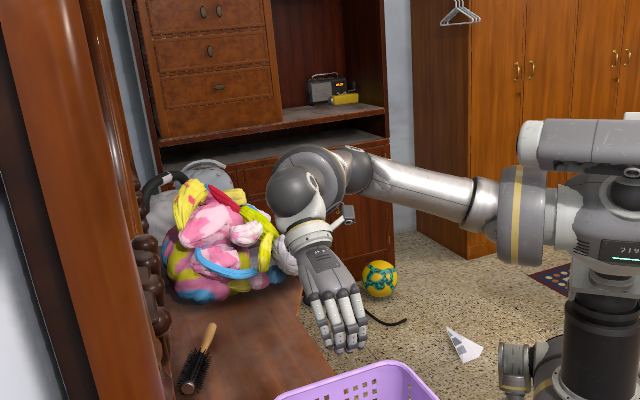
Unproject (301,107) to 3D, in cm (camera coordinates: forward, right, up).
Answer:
(312.8, -11.6, 57.8)

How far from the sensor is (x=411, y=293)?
2891mm

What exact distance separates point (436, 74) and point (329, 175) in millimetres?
2614

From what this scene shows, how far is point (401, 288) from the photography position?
9.701ft

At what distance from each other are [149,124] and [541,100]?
2310mm

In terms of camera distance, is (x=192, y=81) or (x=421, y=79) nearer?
(x=192, y=81)

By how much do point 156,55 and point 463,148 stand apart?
1.812 metres

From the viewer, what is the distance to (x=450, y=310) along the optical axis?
268.3cm

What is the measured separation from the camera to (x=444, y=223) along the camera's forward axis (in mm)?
3392

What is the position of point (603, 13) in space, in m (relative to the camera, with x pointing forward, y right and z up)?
(3.094, 1.751, 1.152)

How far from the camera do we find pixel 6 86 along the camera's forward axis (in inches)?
13.30

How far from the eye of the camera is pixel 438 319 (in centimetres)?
261.1

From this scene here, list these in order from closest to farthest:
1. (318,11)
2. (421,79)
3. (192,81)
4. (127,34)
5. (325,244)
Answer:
(325,244), (192,81), (127,34), (318,11), (421,79)

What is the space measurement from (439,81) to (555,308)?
148.8cm

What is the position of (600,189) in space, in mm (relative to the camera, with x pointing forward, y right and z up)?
(886, 496, 19)

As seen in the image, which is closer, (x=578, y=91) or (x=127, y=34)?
(x=127, y=34)

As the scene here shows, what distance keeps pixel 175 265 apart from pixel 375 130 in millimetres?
1894

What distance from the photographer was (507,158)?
3121 millimetres

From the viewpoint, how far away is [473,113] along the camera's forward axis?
294.2 cm

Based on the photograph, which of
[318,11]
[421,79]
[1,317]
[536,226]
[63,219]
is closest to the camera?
[1,317]

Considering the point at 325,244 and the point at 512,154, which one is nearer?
the point at 325,244

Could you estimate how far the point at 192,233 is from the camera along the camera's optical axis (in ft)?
4.425

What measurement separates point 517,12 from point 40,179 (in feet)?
9.999
